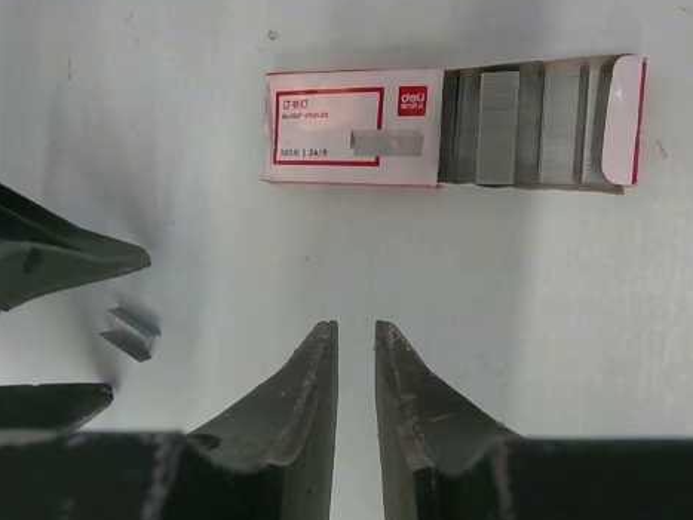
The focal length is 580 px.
**Question:** How far away does the spot at pixel x=598, y=226 sit from the point where this was shot? Use a full sentence.
**Answer:** In camera coordinates, the spot at pixel x=598, y=226 has a depth of 18.3 cm.

**Question:** How far away does the spot at pixel x=457, y=39 sit from the point where this was shot? Use a full sentence.
**Answer:** In camera coordinates, the spot at pixel x=457, y=39 has a depth of 19.6 cm.

**Question:** How far away does the spot at pixel x=577, y=351 sit from the point where this was shot? Use a full sentence.
**Answer:** In camera coordinates, the spot at pixel x=577, y=351 has a depth of 18.7 cm.

**Question:** How far away does the spot at pixel x=293, y=141 sit from the point where this was shot? Use a full sentence.
**Answer:** In camera coordinates, the spot at pixel x=293, y=141 has a depth of 21.1 cm.

**Question:** How far away does the spot at pixel x=336, y=315 sit from the point where this was shot? Use a full sentence.
**Answer:** In camera coordinates, the spot at pixel x=336, y=315 has a depth of 22.0 cm.

